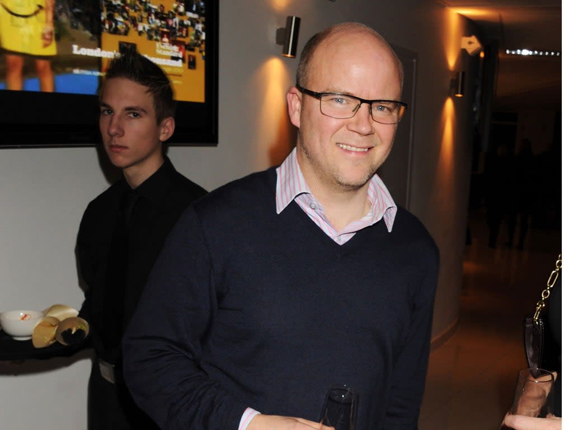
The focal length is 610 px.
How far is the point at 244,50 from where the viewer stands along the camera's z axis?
3504 millimetres

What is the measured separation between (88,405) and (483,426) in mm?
3076

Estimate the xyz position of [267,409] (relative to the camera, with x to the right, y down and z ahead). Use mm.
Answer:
(-42, 431, 1353)

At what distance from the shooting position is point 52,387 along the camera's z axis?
2600 mm

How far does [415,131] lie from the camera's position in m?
5.71

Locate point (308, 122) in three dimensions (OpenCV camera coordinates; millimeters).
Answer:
(52, -223, 1468)

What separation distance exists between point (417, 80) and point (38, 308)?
412 cm

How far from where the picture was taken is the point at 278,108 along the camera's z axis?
3885mm

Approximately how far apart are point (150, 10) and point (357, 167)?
5.91ft

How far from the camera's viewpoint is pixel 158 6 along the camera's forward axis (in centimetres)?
284

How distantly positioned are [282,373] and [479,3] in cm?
544

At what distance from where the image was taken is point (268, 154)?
3.84 m

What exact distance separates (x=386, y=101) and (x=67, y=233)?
5.60 ft

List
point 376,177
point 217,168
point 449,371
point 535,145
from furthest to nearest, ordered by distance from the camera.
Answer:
point 535,145, point 449,371, point 217,168, point 376,177

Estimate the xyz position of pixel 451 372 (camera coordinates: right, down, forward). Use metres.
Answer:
(1.47, 1.41, 5.43)

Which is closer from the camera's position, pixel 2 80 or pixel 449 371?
pixel 2 80

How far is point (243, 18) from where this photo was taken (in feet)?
11.3

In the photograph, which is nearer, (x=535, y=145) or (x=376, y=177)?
(x=376, y=177)

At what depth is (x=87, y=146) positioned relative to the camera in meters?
2.64

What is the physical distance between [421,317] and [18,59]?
1.72m

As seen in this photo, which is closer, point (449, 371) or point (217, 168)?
point (217, 168)

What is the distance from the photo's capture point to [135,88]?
2.28 m

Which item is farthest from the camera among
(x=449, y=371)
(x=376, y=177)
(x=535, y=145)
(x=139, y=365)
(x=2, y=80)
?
(x=535, y=145)
